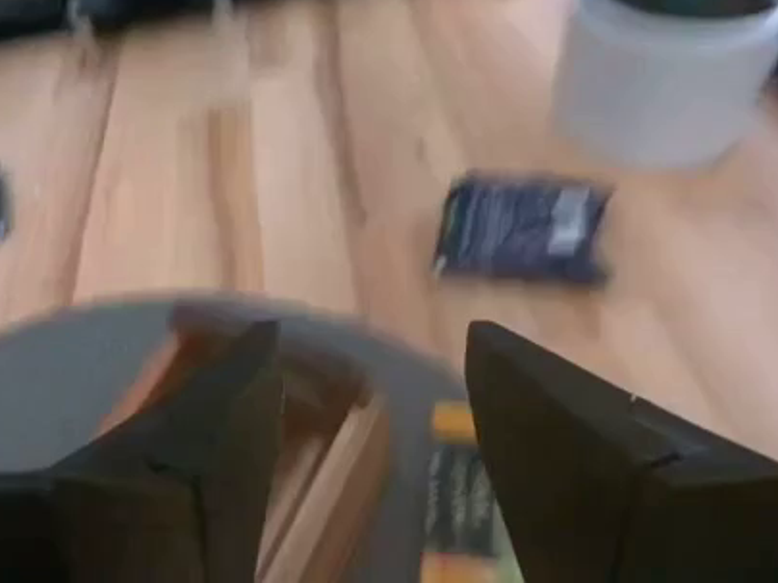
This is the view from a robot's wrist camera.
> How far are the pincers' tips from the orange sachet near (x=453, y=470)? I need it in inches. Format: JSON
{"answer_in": 5.1}
